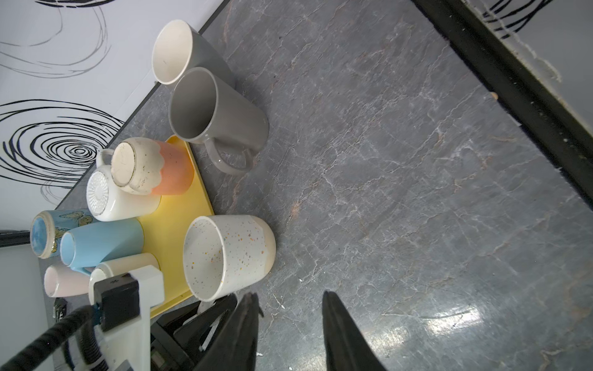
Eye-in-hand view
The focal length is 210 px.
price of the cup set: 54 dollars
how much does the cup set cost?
the cup set costs 54 dollars.
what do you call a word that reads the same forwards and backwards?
a palindrome
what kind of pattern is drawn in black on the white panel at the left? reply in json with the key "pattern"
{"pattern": "swirling concentric loops"}
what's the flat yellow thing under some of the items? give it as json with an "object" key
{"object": "tray"}
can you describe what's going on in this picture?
a bunch of mugs and cups in different colours are gathered on the left side of a dark grey marbled surface, some of them on a yellow tray. a gripper with black fingers reaches in from the bottom, and the right side of the surface is mostly empty.
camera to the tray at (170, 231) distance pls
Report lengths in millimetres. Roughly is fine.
406
